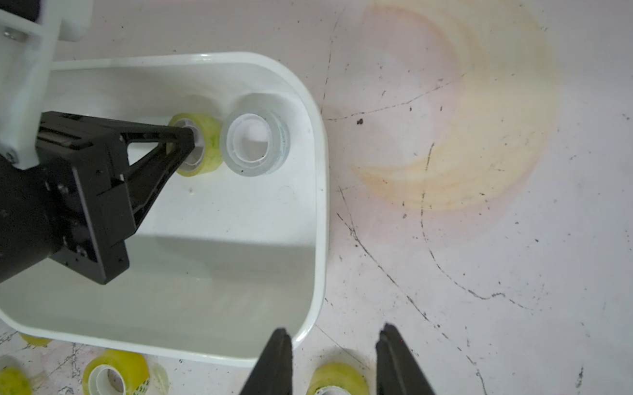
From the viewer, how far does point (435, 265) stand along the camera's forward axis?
22.7 cm

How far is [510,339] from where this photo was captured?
0.222m

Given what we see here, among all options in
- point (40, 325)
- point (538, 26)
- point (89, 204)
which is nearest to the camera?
point (89, 204)

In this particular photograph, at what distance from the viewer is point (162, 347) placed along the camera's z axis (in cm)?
20.7

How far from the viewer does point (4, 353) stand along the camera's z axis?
1.100 ft

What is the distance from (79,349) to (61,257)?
18.7 cm

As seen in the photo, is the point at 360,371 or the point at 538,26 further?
the point at 360,371

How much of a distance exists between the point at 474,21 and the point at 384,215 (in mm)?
136

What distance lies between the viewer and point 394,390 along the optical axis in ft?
0.251

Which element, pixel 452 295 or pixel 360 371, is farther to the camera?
pixel 360 371

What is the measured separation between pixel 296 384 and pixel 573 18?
1.000 ft

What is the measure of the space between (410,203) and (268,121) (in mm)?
111

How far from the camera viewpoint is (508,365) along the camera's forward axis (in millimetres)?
224

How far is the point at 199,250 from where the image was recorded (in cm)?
26.7

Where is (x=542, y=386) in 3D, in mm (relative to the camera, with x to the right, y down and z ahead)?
(149, 115, 221)

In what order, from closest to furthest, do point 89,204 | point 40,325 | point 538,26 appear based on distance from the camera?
point 89,204, point 538,26, point 40,325

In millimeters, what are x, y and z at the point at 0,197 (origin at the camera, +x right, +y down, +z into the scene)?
(-134, -1, 145)

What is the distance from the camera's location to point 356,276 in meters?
0.242

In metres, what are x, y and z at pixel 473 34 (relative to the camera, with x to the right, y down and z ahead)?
(0.104, -0.101, 0.201)

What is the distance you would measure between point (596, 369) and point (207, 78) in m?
0.305

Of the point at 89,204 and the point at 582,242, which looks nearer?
the point at 89,204

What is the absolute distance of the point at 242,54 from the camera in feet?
0.567

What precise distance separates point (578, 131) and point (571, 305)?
0.341ft
